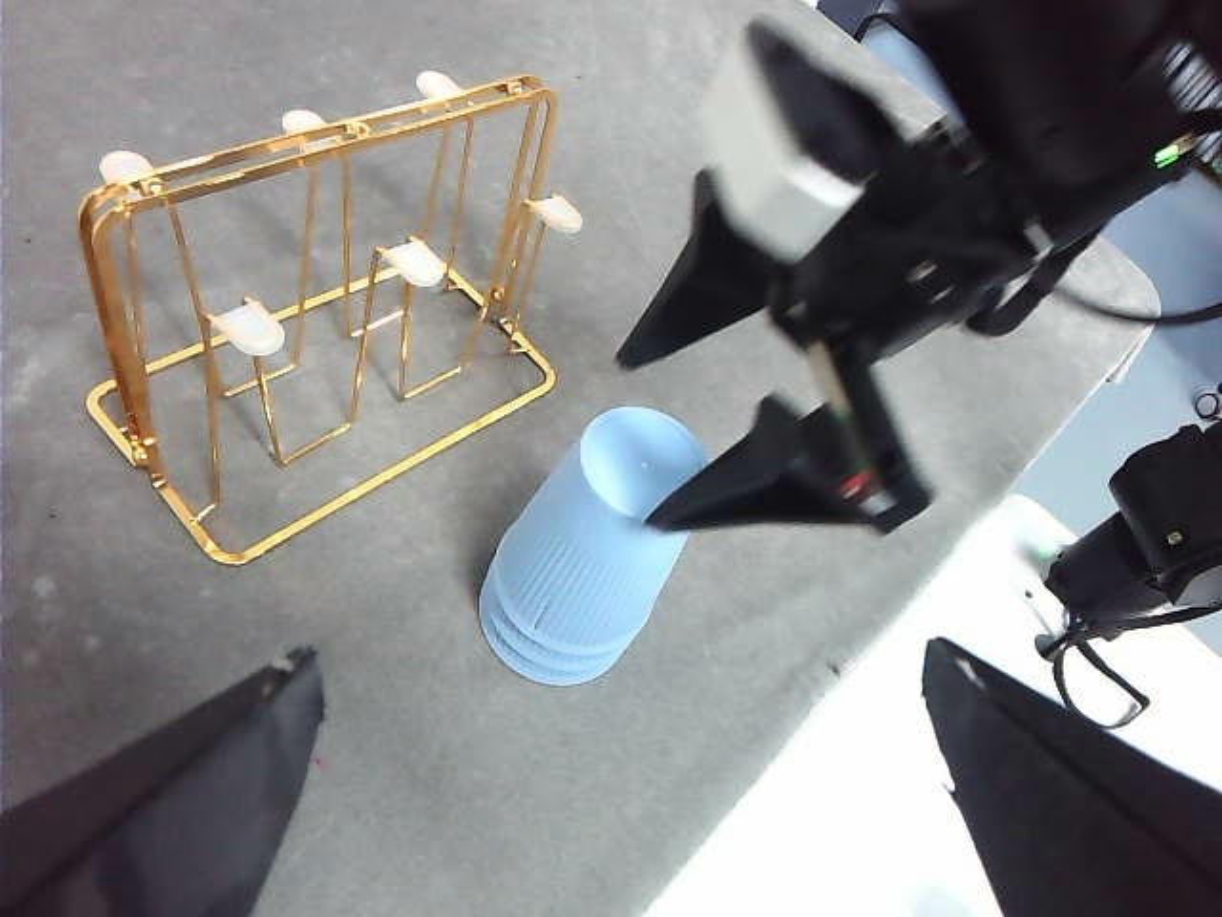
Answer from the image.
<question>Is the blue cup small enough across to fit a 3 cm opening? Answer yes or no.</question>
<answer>No.</answer>
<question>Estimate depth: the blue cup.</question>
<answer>Around 37.5 cm.</answer>
